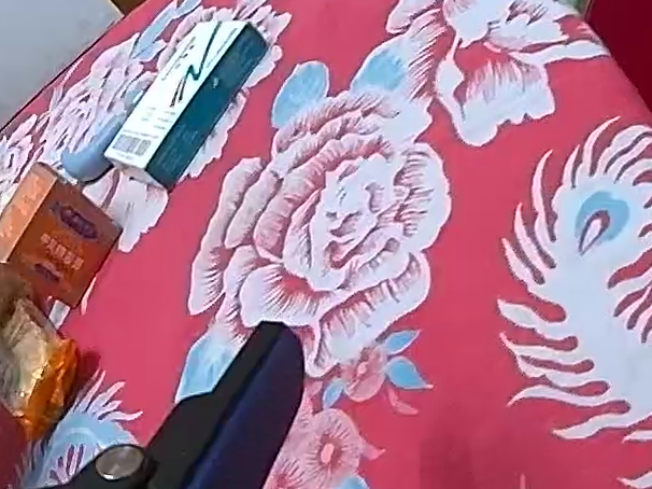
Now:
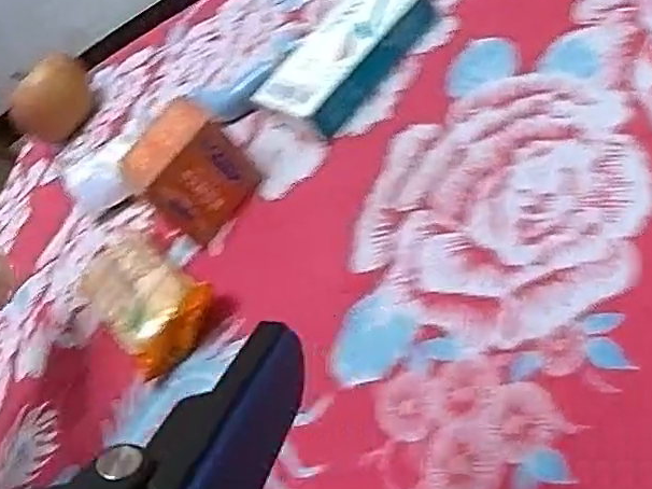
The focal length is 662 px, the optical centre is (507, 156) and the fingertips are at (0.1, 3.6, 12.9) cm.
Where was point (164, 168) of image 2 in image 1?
[21, 236]
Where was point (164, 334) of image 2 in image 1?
[37, 395]
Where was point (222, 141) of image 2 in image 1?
[77, 201]
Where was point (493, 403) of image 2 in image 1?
[308, 432]
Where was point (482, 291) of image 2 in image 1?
[296, 320]
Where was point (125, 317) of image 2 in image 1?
[6, 382]
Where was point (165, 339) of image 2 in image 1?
[39, 400]
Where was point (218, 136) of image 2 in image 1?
[74, 196]
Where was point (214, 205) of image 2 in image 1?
[75, 264]
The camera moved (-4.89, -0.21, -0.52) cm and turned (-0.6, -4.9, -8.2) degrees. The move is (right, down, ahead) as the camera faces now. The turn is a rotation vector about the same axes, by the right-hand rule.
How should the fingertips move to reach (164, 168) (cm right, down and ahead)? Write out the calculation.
Match in image 1: (21, 236)
Lens distortion: too large to triangulate
Depth ≈ 25.3 cm
Right of the camera ≈ -14.5 cm
Down from the camera ≈ 0.5 cm
From the fingertips = (right, down, depth) - fingertips = (-14.5, 0.5, 25.3) - (0.1, 3.6, 12.9) = (-14.6, -3.1, 12.4) cm
Between the fingers? no
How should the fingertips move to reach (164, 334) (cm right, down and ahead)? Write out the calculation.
Match in image 1: (37, 395)
Lens distortion: too large to triangulate
Depth ≈ 22.7 cm
Right of the camera ≈ -13.4 cm
Down from the camera ≈ 7.0 cm
From the fingertips = (right, down, depth) - fingertips = (-13.4, 7.0, 22.7) - (0.1, 3.6, 12.9) = (-13.5, 3.4, 9.8) cm
Between the fingers? no
